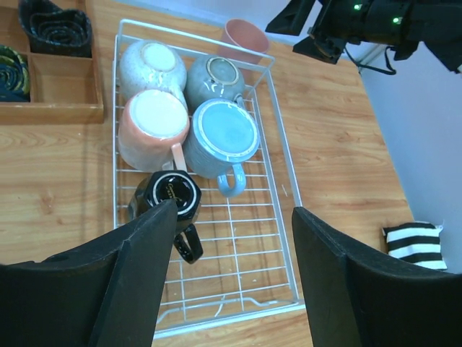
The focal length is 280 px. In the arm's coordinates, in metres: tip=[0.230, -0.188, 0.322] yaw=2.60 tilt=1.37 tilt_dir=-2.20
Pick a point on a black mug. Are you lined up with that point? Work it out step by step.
Black mug: pixel (175, 184)
Going straight down, the gripper lands at: (144, 278)
Gap right in the image: about -0.004 m
Gap up in the image: about 0.078 m
Image right, in the arm's axes = (cos(yaw), sin(yaw)) = (cos(2.60), sin(2.60)) = (-0.857, 0.516)
Image up, in the arm's axes = (-sin(yaw), cos(yaw)) = (-0.516, -0.857)
Move = gap right * image right + gap up * image up = -0.004 * (-0.857, 0.516) + 0.078 * (-0.516, -0.857) = (-0.037, -0.069) m
Goal = tip + move = (0.230, -0.188) + (-0.037, -0.069) = (0.193, -0.257) m
Distance to move = sqrt((-0.037)^2 + (-0.069)^2) = 0.078 m
Lined up (within 0.02 m)? 0.078 >= 0.02, so no
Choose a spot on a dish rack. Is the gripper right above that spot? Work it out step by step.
Dish rack: pixel (241, 281)
Going straight down, the gripper lands at: (144, 278)
Gap right in the image: about 0.153 m
Gap up in the image: about 0.007 m
Image right, in the arm's axes = (cos(yaw), sin(yaw)) = (cos(2.60), sin(2.60)) = (-0.857, 0.516)
Image up, in the arm's axes = (-sin(yaw), cos(yaw)) = (-0.516, -0.857)
Move = gap right * image right + gap up * image up = 0.153 * (-0.857, 0.516) + 0.007 * (-0.516, -0.857) = (-0.135, 0.073) m
Goal = tip + move = (0.230, -0.188) + (-0.135, 0.073) = (0.095, -0.115) m
Distance to move = sqrt((-0.135)^2 + 0.073^2) = 0.153 m
Lined up (within 0.02 m)? 0.153 >= 0.02, so no
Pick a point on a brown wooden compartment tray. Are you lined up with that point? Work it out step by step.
Brown wooden compartment tray: pixel (66, 97)
Going straight down, the gripper lands at: (144, 278)
Gap right in the image: about -0.169 m
Gap up in the image: about 0.259 m
Image right, in the arm's axes = (cos(yaw), sin(yaw)) = (cos(2.60), sin(2.60)) = (-0.857, 0.516)
Image up, in the arm's axes = (-sin(yaw), cos(yaw)) = (-0.516, -0.857)
Move = gap right * image right + gap up * image up = -0.169 * (-0.857, 0.516) + 0.259 * (-0.516, -0.857) = (0.011, -0.309) m
Goal = tip + move = (0.230, -0.188) + (0.011, -0.309) = (0.241, -0.497) m
Distance to move = sqrt(0.011^2 + (-0.309)^2) = 0.309 m
Lined up (within 0.02 m)? 0.309 >= 0.02, so no
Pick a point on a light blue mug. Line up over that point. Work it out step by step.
Light blue mug: pixel (224, 137)
Going straight down, the gripper lands at: (144, 278)
Gap right in the image: about 0.058 m
Gap up in the image: about 0.175 m
Image right, in the arm's axes = (cos(yaw), sin(yaw)) = (cos(2.60), sin(2.60)) = (-0.857, 0.516)
Image up, in the arm's axes = (-sin(yaw), cos(yaw)) = (-0.516, -0.857)
Move = gap right * image right + gap up * image up = 0.058 * (-0.857, 0.516) + 0.175 * (-0.516, -0.857) = (-0.140, -0.120) m
Goal = tip + move = (0.230, -0.188) + (-0.140, -0.120) = (0.090, -0.308) m
Distance to move = sqrt((-0.140)^2 + (-0.120)^2) = 0.184 m
Lined up before moving (within 0.02 m)? 0.184 >= 0.02, so no
